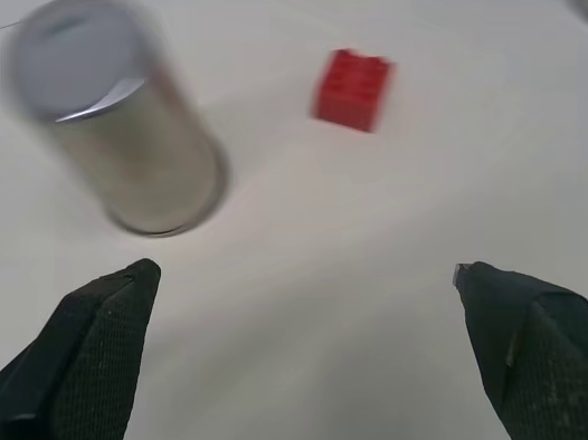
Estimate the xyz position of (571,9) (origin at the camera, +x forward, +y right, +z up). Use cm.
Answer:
(27.2, 16.4, 12.4)

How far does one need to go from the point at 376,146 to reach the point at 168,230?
0.111 metres

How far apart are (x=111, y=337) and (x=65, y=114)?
0.287ft

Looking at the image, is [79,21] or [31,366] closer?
[31,366]

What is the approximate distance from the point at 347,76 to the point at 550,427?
183 mm

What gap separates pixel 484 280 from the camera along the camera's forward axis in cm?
8.7

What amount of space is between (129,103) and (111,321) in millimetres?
85

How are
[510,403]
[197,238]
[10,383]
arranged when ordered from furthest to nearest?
1. [197,238]
2. [510,403]
3. [10,383]

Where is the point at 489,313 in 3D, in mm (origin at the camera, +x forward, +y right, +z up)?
(85, 37, -18)

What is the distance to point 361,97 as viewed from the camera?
0.214 metres

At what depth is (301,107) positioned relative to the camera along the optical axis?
9.39 inches

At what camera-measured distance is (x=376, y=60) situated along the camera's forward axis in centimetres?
22.4

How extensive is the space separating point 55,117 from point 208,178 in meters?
0.080

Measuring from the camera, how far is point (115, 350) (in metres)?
0.073

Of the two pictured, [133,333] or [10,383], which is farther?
[133,333]

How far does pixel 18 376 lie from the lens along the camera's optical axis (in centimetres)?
5.7

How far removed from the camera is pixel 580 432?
0.204 ft

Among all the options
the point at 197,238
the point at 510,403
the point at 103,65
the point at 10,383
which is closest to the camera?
the point at 10,383

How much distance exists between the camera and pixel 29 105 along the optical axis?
13.2 cm

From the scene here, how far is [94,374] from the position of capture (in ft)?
0.212

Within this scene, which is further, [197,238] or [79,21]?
[197,238]

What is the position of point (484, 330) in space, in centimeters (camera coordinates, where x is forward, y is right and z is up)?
(8.6, 3.7, -2.1)
